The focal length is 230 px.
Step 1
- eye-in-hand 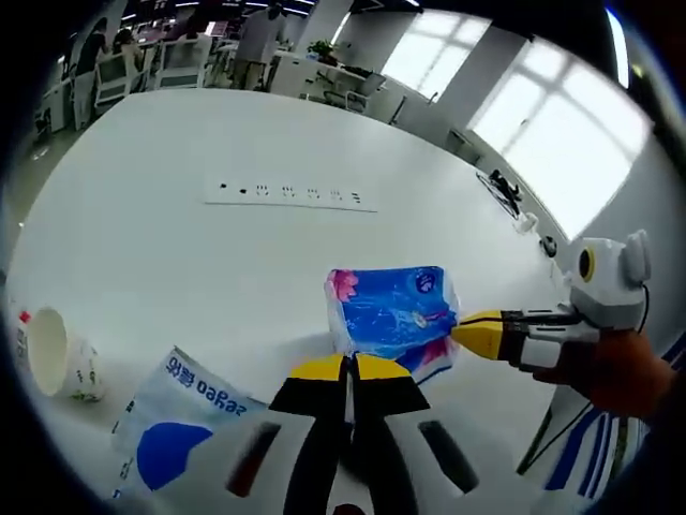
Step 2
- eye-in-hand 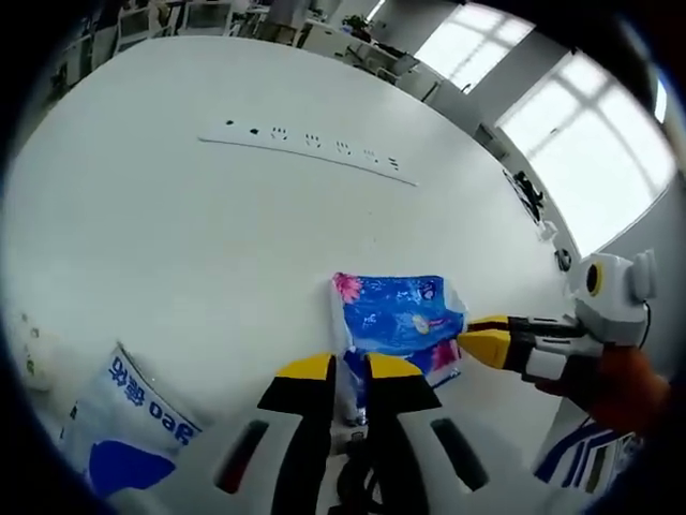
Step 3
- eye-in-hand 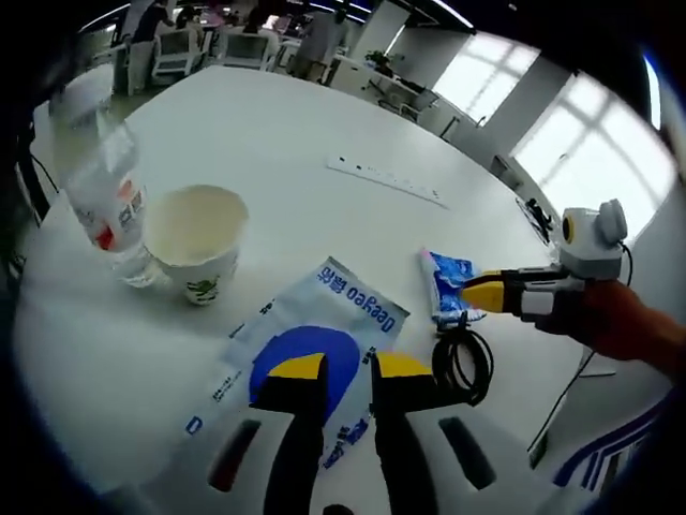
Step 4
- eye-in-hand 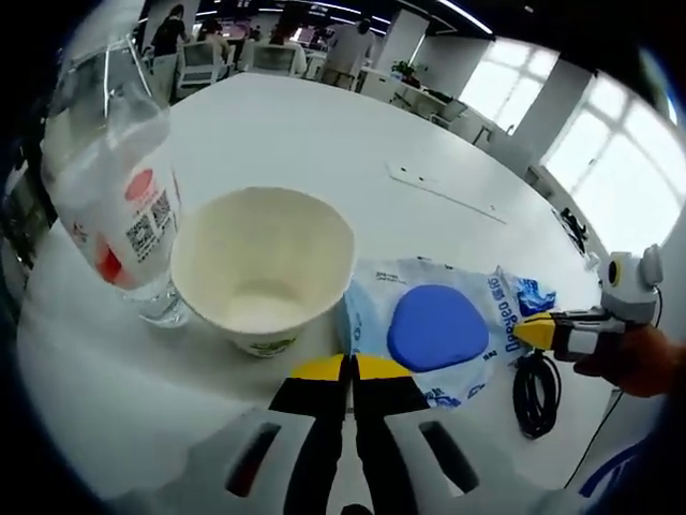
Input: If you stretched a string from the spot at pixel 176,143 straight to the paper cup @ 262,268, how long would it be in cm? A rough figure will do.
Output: about 27cm
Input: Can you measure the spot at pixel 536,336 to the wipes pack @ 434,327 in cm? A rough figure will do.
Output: about 11cm
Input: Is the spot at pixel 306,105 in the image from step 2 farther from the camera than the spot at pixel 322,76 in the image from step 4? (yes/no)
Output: no
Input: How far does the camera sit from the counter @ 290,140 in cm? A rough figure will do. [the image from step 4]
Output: about 30cm
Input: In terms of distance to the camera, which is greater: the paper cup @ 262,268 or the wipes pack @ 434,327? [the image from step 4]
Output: the wipes pack
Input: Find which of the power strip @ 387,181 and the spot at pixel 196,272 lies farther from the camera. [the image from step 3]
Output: the power strip @ 387,181
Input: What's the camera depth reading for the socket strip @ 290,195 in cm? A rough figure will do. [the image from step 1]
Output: about 34cm
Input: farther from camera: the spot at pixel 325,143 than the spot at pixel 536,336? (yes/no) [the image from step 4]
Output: yes
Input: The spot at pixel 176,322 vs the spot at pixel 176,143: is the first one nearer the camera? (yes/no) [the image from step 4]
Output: yes
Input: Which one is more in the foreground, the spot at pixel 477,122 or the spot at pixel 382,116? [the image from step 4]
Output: the spot at pixel 382,116
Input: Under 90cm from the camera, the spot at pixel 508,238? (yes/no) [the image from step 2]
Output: yes
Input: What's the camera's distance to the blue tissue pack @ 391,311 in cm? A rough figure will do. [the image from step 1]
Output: about 16cm
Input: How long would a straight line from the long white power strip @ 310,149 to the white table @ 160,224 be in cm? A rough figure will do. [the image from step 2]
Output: about 18cm
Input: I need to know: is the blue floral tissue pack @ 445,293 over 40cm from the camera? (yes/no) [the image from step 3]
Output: no
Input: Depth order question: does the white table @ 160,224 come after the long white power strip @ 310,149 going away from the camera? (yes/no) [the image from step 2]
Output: no
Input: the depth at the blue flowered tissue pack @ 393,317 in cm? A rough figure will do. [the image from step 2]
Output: about 16cm
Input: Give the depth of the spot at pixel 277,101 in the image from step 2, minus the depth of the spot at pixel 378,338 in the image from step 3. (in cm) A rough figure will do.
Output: 6cm
